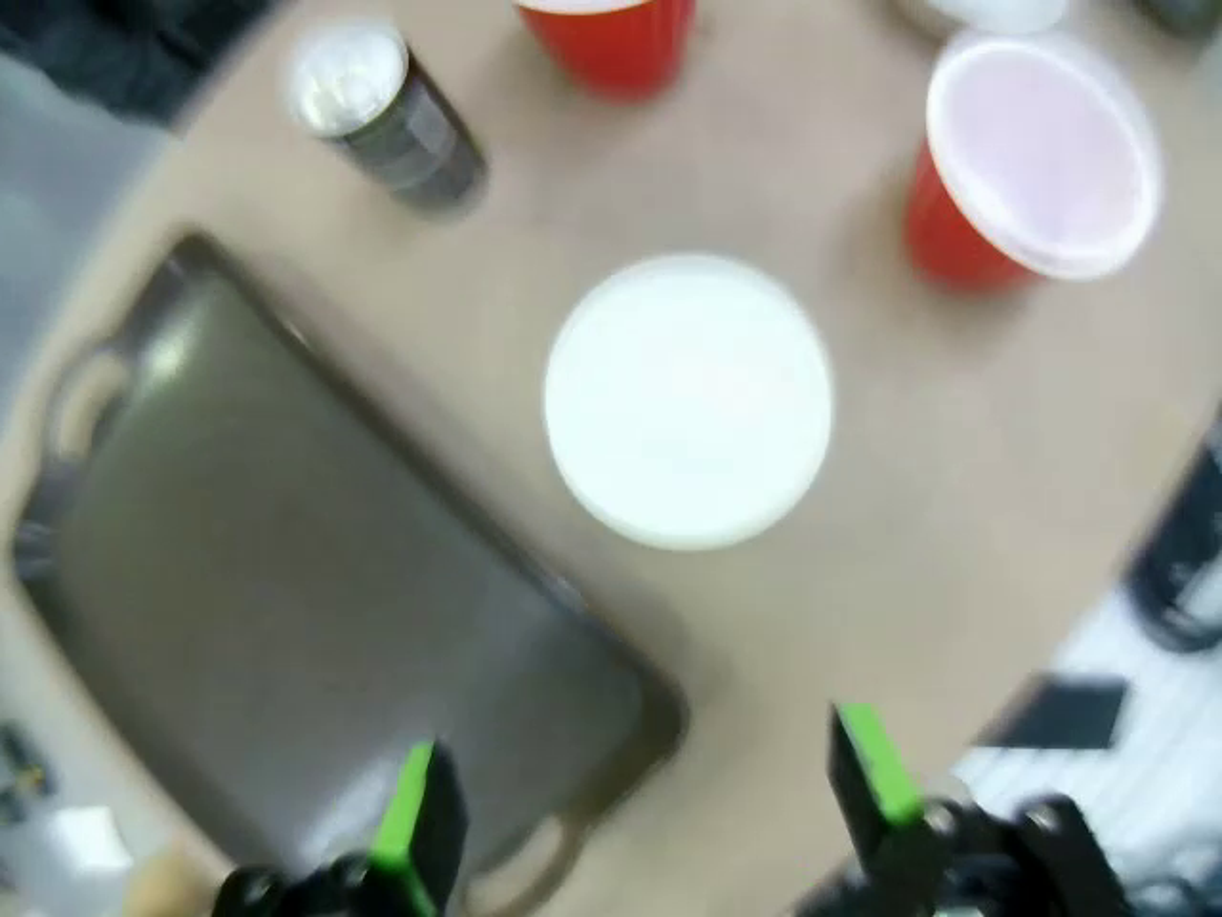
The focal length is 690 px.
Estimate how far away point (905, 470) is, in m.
0.294
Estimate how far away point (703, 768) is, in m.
0.314
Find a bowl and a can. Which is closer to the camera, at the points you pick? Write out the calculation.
Bowl: at (686, 398), depth ≈ 25.8 cm
Can: at (384, 121), depth ≈ 23.3 cm
Compare the depths: 23.3 < 25.8
Answer: can
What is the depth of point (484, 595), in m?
0.311
